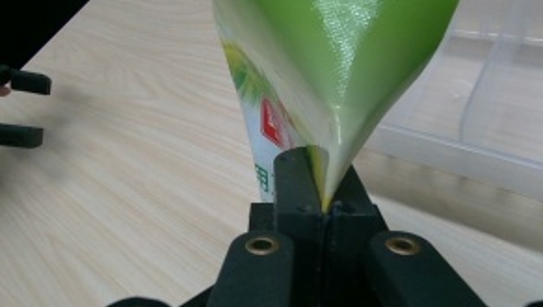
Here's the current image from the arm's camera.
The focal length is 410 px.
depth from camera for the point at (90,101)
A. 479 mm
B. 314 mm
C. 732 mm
A
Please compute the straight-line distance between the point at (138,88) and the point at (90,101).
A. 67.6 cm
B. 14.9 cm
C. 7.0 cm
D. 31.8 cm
C
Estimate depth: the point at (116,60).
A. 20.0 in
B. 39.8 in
A
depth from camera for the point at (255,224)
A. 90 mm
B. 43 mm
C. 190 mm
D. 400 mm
A
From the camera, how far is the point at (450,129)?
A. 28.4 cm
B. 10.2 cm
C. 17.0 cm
A
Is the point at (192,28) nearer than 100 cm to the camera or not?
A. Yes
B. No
A
